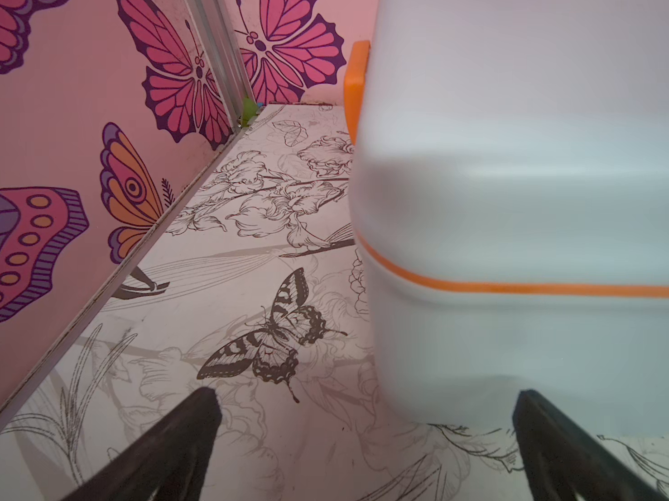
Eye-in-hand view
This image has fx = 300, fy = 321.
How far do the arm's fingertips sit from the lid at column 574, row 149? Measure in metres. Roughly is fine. 0.09 metres
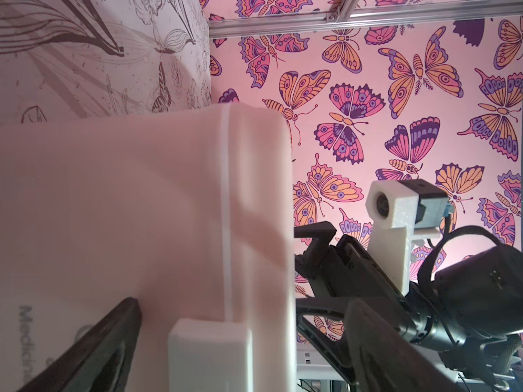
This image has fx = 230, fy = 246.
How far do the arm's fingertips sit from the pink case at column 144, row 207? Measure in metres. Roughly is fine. 0.06 metres
